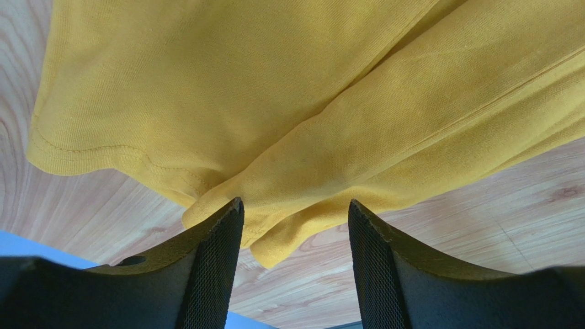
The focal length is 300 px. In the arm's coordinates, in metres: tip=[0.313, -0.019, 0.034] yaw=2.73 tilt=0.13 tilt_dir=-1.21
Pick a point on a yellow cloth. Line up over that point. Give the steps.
Yellow cloth: pixel (299, 105)
Where the gripper would land: (295, 199)
Gap right in the image ≈ 0.000 m
Gap up in the image ≈ 0.043 m
Image right, in the arm's axes = (cos(yaw), sin(yaw)) = (cos(2.73), sin(2.73)) = (-0.916, 0.400)
Image up, in the arm's axes = (-sin(yaw), cos(yaw)) = (-0.400, -0.916)
Move = gap right * image right + gap up * image up = 0.000 * (-0.916, 0.400) + 0.043 * (-0.400, -0.916) = (-0.017, -0.039) m
New position = tip + move = (0.313, -0.019) + (-0.017, -0.039) = (0.296, -0.058) m
Distance to move = sqrt((-0.017)^2 + (-0.039)^2) = 0.043 m
Already lined up (within 0.02 m)? 0.043 >= 0.02, so no
